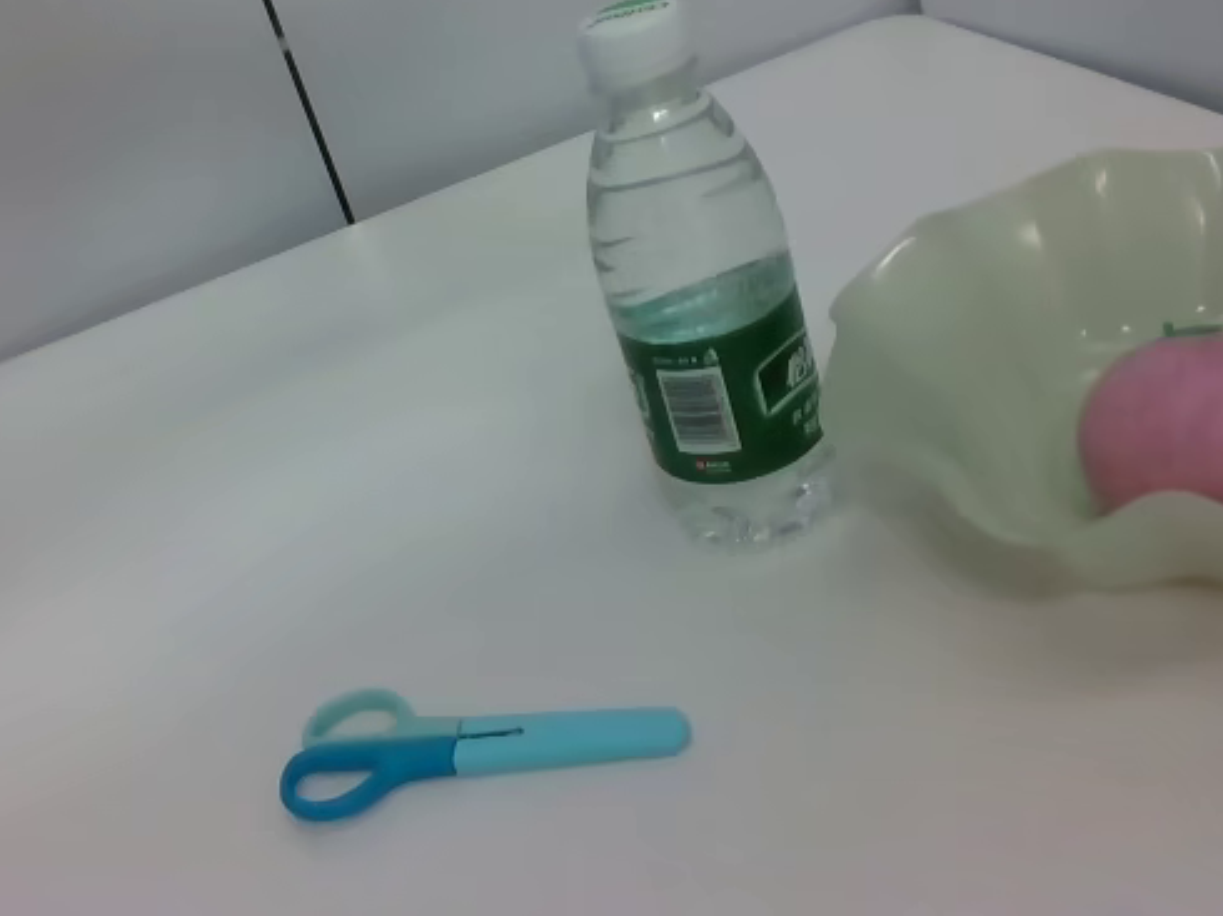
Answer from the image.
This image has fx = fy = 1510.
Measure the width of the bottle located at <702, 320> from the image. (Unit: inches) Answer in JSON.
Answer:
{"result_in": 2.3}
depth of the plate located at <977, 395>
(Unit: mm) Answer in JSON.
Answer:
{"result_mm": 509}
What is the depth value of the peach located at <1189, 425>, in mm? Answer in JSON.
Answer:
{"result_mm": 405}
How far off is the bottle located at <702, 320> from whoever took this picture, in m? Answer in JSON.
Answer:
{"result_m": 0.457}
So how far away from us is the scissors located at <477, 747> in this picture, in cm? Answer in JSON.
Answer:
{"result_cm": 44.2}
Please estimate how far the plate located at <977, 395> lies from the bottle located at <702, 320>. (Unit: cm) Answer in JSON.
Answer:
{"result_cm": 11.4}
